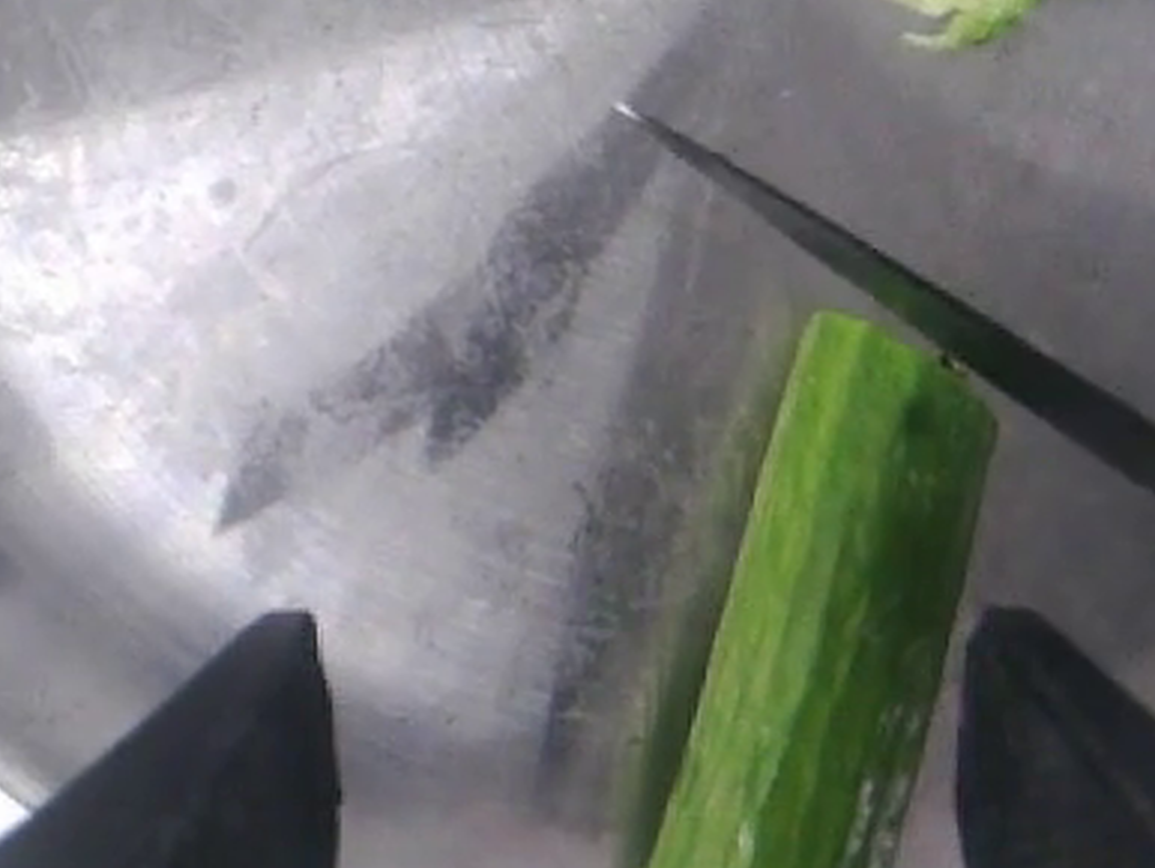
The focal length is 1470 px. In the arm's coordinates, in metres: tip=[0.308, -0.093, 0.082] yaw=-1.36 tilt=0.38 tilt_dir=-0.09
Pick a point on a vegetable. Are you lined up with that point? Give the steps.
Vegetable: pixel (815, 662)
Spot straight below the gripper: (588, 594)
Offset right in the picture ≈ 0.018 m
Offset up in the picture ≈ 0.001 m
Picture right, in the arm's axes = (cos(yaw), sin(yaw)) = (cos(-1.36), sin(-1.36)) = (0.209, -0.978)
Picture up, in the arm's axes = (-sin(yaw), cos(yaw)) = (0.978, 0.209)
Move = offset right × picture right + offset up × picture up = 0.018 × (0.209, -0.978) + 0.001 × (0.978, 0.209) = (0.005, -0.017) m
Target = tip + move = (0.308, -0.093) + (0.005, -0.017) = (0.313, -0.110) m
Distance to move = √(0.005² + (-0.017)²) = 0.018 m
Lined up (within 0.02 m)? 0.018 < 0.02, so yes
